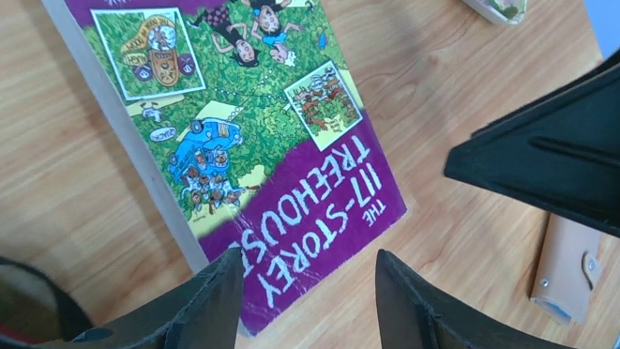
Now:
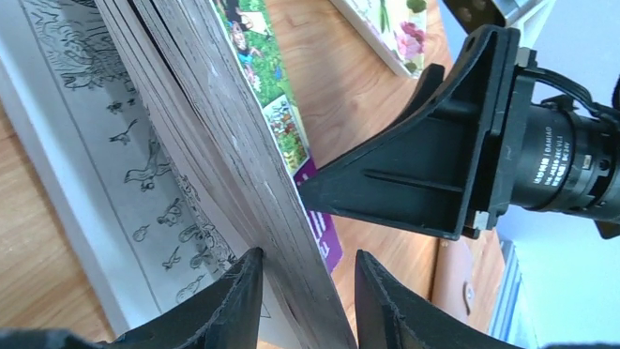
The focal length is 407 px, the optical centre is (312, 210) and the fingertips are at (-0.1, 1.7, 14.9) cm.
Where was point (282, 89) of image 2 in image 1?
[328, 56]
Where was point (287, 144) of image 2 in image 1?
[330, 109]
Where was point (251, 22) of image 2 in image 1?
out of view
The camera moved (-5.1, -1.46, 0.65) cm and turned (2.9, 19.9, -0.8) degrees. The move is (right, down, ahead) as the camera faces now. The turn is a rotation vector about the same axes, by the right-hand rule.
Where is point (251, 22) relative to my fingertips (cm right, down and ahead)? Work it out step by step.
Same point in image 1: out of view, so can't triangulate
Estimated depth ≈ 20.4 cm
Right of the camera = (x - centre x) × depth / focal length = (251 - 312) × 20.4 / 407 = -3.1 cm
Down from the camera = (y - centre y) × depth / focal length = (22 - 210) × 20.4 / 407 = -9.4 cm
Offset = (right, down, depth) - fingertips = (-3.1, -9.4, 20.4) - (-0.1, 1.7, 14.9) = (-3.0, -11.1, 5.5) cm
Between the fingers? no
